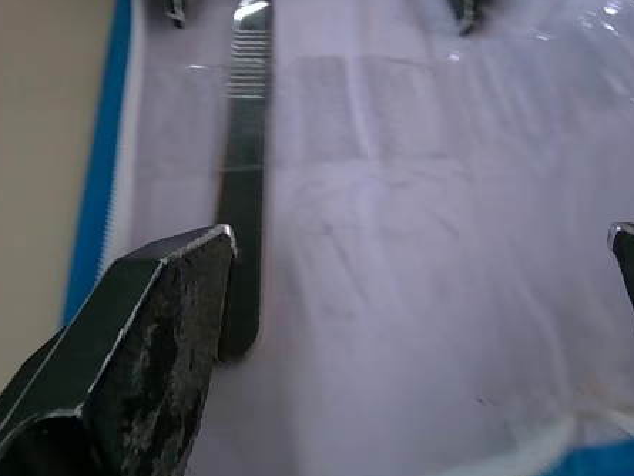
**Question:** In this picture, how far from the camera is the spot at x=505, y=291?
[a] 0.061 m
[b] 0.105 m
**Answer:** [b] 0.105 m

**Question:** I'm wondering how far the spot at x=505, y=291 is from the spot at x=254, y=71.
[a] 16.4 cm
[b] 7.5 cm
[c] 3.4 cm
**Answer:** [b] 7.5 cm

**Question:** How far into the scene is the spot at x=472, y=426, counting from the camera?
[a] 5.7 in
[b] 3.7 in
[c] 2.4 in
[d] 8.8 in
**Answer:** [b] 3.7 in

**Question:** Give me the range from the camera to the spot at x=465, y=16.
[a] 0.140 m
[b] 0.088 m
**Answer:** [a] 0.140 m

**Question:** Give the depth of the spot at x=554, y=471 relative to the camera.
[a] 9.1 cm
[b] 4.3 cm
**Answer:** [a] 9.1 cm

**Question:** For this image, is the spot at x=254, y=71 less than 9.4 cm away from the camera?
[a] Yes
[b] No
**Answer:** [b] No

